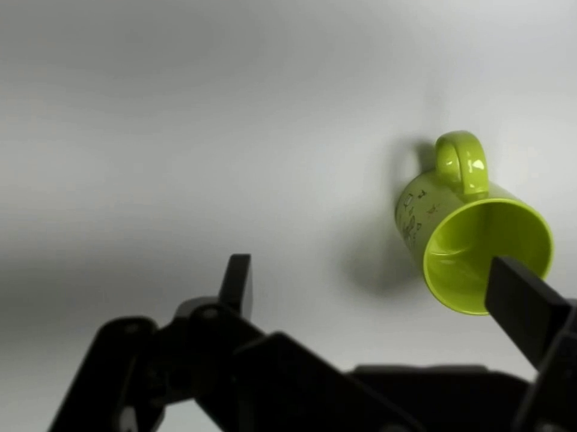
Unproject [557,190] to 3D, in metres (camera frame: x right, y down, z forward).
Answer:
(0.228, -0.022, 0.374)

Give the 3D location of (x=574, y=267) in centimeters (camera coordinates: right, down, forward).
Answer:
(25.9, 4.7, 39.8)

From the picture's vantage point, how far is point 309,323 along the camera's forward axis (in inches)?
16.72

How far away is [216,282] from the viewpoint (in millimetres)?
411

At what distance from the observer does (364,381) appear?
89 mm

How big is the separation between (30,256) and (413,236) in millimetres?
341

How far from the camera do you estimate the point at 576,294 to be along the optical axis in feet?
1.340

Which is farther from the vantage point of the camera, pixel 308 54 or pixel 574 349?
pixel 308 54

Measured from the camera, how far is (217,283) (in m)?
0.412

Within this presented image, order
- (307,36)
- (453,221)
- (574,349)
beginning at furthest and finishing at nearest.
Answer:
(453,221) > (307,36) > (574,349)

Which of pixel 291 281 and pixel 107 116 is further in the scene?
pixel 291 281

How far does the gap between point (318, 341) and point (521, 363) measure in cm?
20.4

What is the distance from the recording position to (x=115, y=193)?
1.258 ft

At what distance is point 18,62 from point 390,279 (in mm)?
360

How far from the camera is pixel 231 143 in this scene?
0.366m

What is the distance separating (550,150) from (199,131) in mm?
290

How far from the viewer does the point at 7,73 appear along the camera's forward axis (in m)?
0.351
